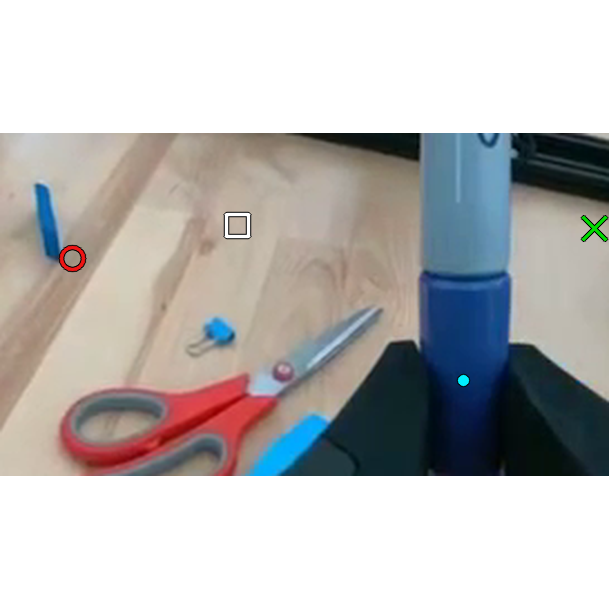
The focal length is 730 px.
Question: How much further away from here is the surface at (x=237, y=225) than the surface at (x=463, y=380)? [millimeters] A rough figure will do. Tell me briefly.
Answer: In this image, the surface at (x=237, y=225) is behind the surface at (x=463, y=380) by roughly 375mm.

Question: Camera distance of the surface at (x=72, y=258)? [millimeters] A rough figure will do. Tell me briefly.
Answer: Measured from the camera, the surface at (x=72, y=258) is 430mm away.

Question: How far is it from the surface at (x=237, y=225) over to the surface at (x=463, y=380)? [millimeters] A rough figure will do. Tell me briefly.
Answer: The estimated distance from the surface at (x=463, y=380) to the surface at (x=237, y=225) is 386mm.

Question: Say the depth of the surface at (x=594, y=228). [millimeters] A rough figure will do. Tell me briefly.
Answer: Relative to the camera, the surface at (x=594, y=228) sits at a depth of 526mm.

